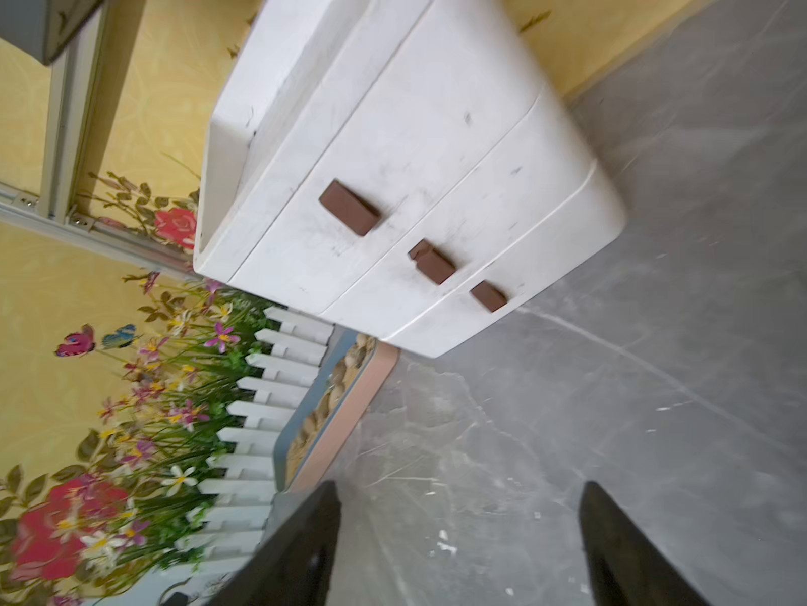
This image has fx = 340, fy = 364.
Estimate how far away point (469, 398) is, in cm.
35.5
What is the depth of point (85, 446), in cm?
54.2
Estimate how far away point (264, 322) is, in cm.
58.1
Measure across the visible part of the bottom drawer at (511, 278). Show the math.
Physical size ≈ 24.0 cm
Edges: (418, 353), (616, 195)
Size in the image = √((616 − 418)² + (353 − 195)²) = 253 px
